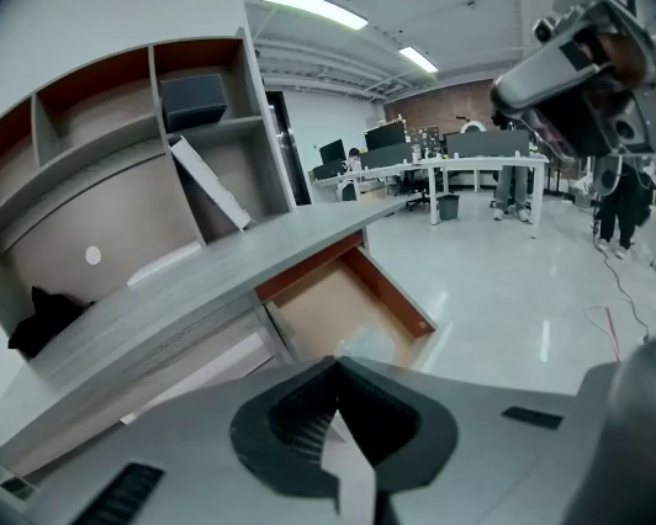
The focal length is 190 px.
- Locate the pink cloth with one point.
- There isn't a pink cloth in this view.
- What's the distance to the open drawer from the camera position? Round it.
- 32 cm
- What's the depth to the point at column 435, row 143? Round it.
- 195 cm
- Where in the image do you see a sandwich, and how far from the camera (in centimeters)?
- The camera can't see the sandwich from here.
